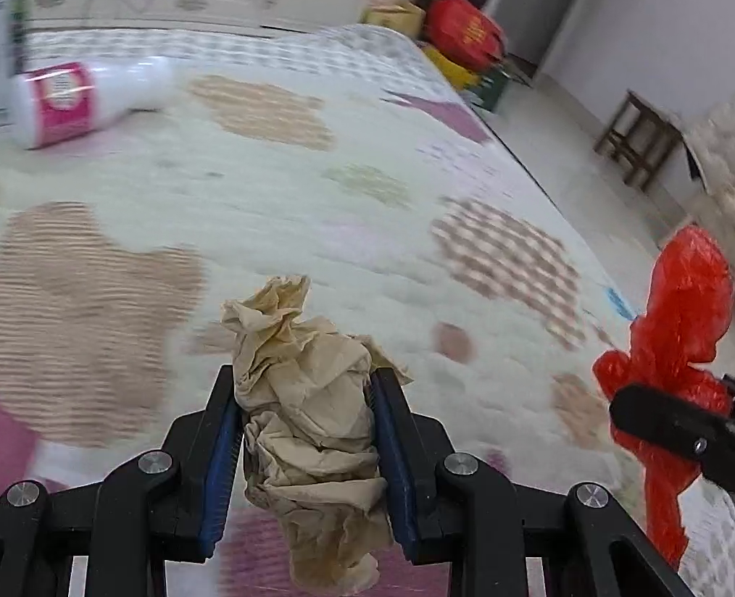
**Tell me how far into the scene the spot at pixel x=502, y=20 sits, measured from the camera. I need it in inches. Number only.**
131.3

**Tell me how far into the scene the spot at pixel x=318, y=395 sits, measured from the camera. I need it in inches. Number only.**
3.8

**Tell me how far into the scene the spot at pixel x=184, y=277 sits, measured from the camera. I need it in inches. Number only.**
7.6

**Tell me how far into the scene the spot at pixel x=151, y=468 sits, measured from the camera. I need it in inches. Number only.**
2.8

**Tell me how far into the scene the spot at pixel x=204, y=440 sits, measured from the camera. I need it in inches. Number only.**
3.3

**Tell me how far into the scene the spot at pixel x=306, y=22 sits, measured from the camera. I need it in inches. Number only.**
58.1

